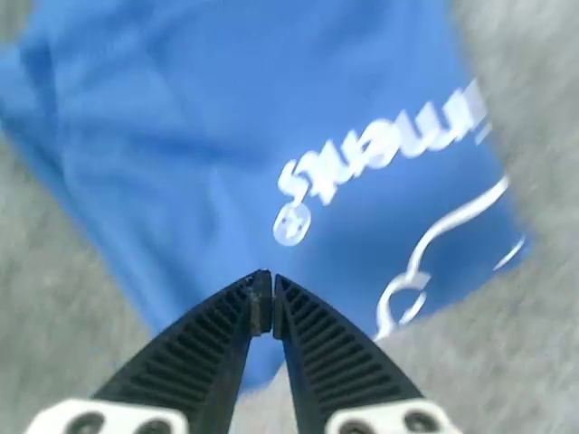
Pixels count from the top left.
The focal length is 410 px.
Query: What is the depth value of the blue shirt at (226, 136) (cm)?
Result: Roughly 15.6cm from the viewpoint.
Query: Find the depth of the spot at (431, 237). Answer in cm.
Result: It's roughly 17.2cm from the lens.
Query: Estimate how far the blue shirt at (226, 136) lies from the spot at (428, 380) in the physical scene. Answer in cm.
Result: It comes to 15.1cm.
